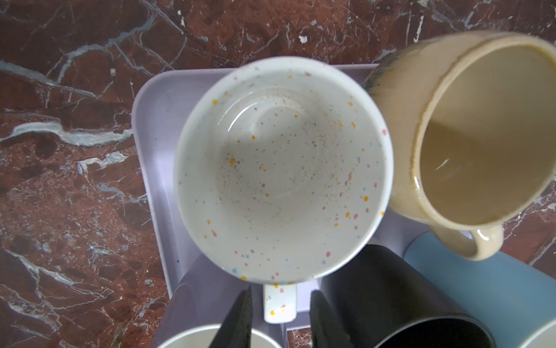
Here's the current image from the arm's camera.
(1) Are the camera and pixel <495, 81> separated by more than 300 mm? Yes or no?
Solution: No
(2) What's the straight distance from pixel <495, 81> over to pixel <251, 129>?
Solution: 137 mm
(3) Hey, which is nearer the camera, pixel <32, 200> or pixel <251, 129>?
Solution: Pixel <251, 129>
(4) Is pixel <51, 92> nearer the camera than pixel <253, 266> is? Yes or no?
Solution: No
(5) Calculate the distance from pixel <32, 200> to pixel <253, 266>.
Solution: 194 mm
